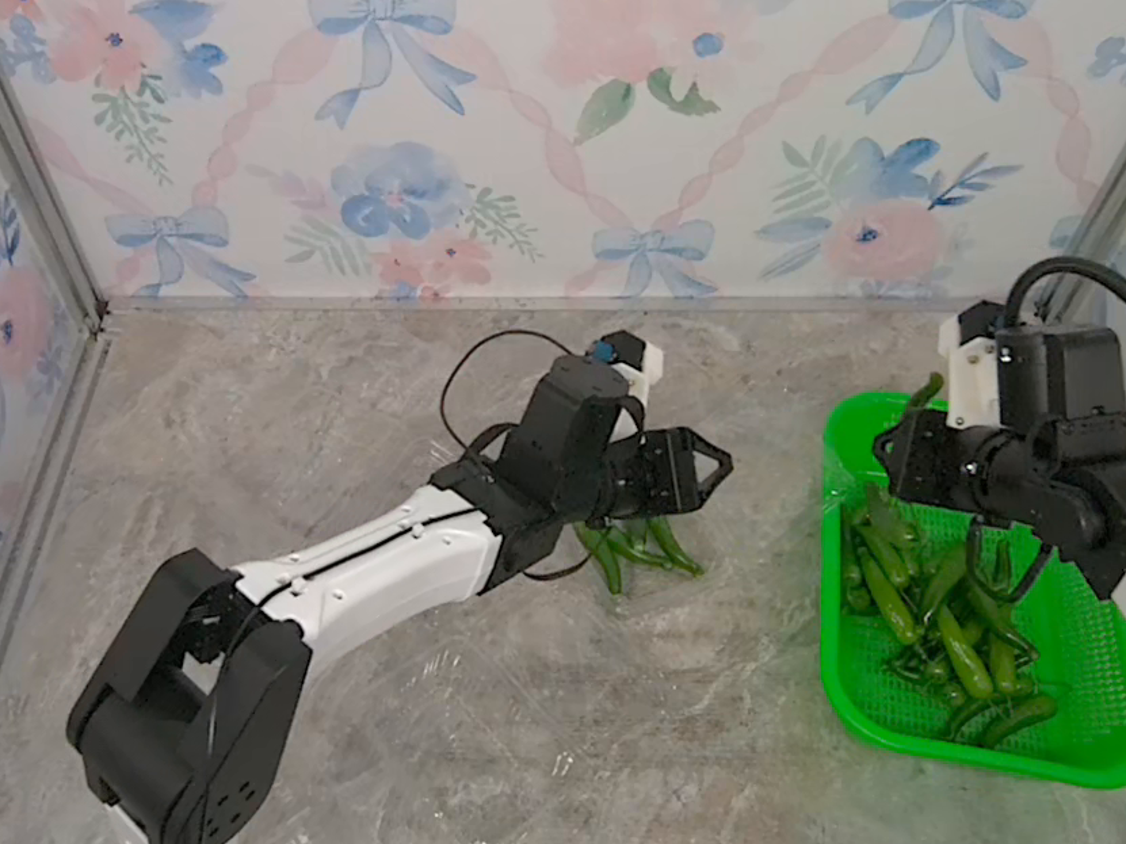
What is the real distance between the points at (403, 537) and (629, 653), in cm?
42.9
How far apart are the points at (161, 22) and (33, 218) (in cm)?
28.6
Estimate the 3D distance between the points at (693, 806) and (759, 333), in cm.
57.2
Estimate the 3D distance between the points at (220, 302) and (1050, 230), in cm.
100.0
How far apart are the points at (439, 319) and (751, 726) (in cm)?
58.9
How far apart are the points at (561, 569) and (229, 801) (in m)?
0.237
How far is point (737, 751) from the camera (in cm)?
89.2
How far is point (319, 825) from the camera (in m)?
0.854
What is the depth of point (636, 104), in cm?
105.9
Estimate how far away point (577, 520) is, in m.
0.765
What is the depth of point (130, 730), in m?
0.495
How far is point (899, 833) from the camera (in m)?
0.851
